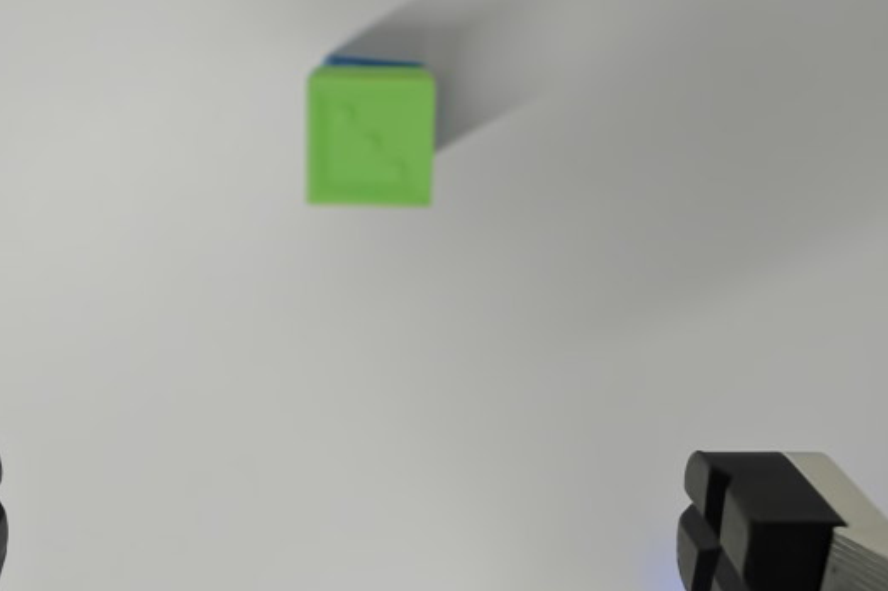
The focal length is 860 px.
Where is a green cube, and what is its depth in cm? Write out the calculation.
Pixel: (371, 112)
Edge pixels: (309, 136), (432, 136)
Apparent span = 432 - 309 = 123 px
Real span ≈ 5.2 cm
Distance = focal length · real span / apparent span = 860 · 5.2 / 123 = 36.4 cm
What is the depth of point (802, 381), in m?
0.50
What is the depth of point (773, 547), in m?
0.09
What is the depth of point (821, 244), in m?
0.48
